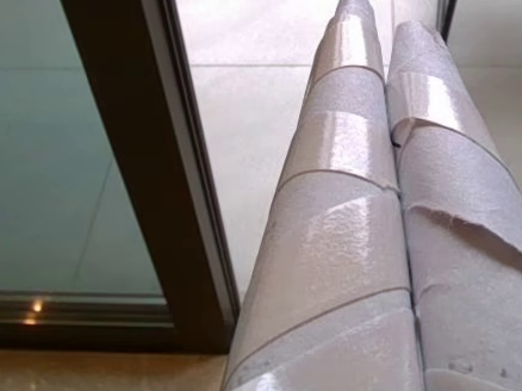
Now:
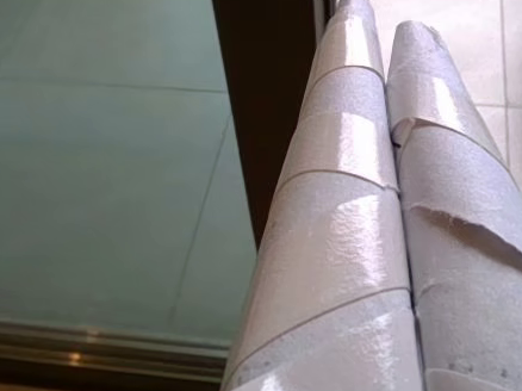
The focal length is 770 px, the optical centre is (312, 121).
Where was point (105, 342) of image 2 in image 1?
[12, 299]
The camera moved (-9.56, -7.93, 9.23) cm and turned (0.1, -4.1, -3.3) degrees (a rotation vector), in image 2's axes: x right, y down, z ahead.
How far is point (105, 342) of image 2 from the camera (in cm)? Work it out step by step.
Same point in image 1: (12, 299)
Lens distortion: small
Without the rotation = (12, 299) rotated by (-0.1, 4.1, 3.3) degrees = (64, 280)
Shift in y = 280 − 342 = -62 px
Pixels from centre = 280 − 121 = 159 px
Depth = (focal length × move down − pixels from centre × move ahead) / shift = (770 × (-7.93) − 159 × 9.23) / (-62) = (-6106.1 − 1467.57) / (-62) = -7573.67 / (-62) = 122.2 cm
